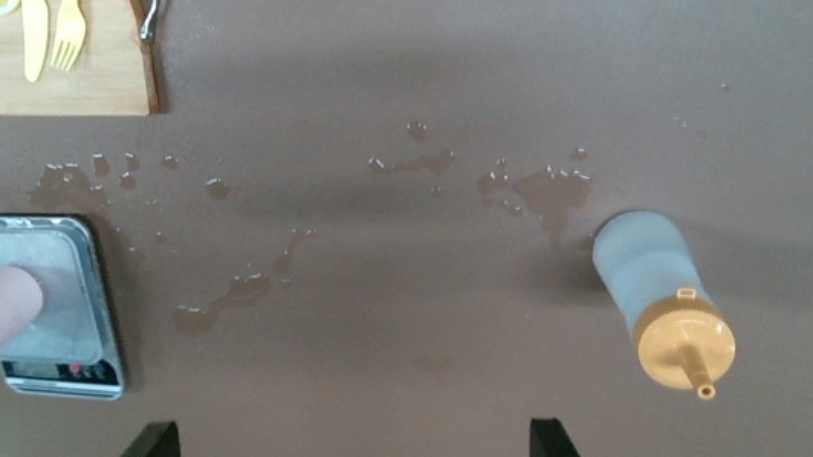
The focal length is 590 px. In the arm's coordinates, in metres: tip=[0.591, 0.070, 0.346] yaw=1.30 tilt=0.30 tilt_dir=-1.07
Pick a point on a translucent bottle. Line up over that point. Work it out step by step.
Translucent bottle: pixel (683, 338)
Where the gripper would land: (470, 150)
Error right in the image ≈ 0.139 m
Error up in the image ≈ -0.069 m
Image right, in the arm's axes = (cos(yaw), sin(yaw)) = (cos(1.30), sin(1.30)) = (0.267, 0.964)
Image up, in the arm's axes = (-sin(yaw), cos(yaw)) = (-0.964, 0.267)
Move = error right * image right + error up * image up = 0.139 * (0.267, 0.964) + (-0.069) * (-0.964, 0.267) = (0.104, 0.116) m
Goal = tip + move = (0.591, 0.070) + (0.104, 0.116) = (0.695, 0.186) m
Length of the move = sqrt(0.104^2 + 0.116^2) = 0.156 m
Lined up before the move (within 0.02 m)? 0.156 >= 0.02, so no
